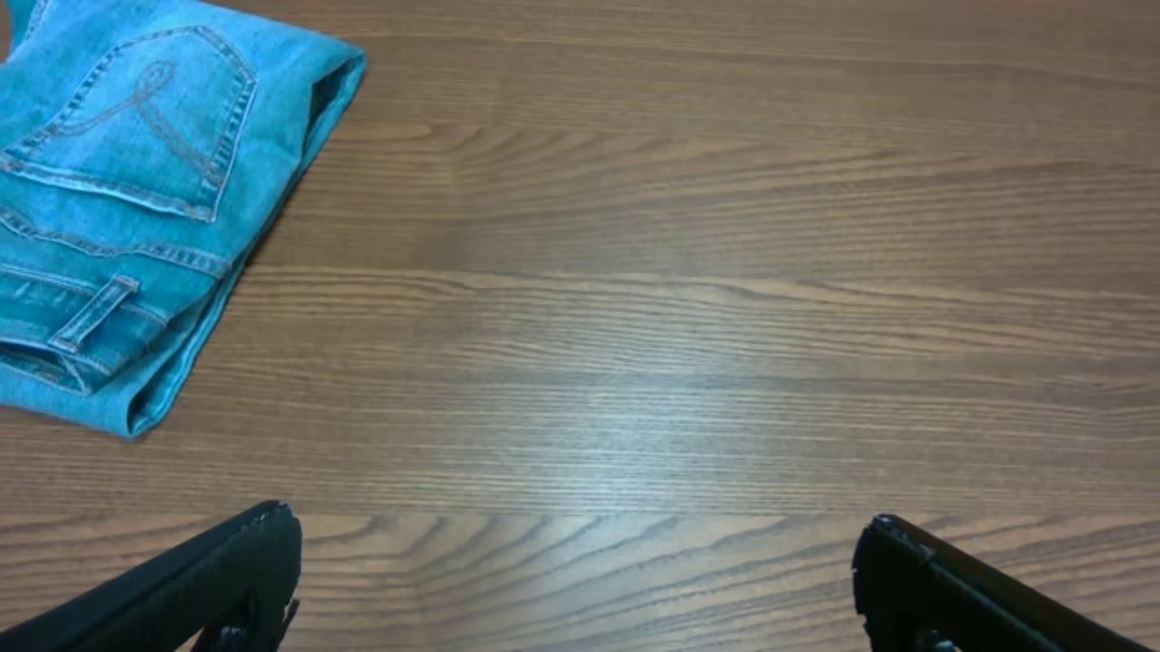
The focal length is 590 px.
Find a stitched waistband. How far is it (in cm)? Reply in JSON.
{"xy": [75, 328], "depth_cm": 30.4}
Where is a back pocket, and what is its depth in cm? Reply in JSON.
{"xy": [138, 142], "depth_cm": 36.2}
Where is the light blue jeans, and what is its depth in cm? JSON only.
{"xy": [174, 98], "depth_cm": 37.3}
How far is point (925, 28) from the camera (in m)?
0.53
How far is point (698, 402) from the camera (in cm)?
38.8
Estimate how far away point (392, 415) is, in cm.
36.8
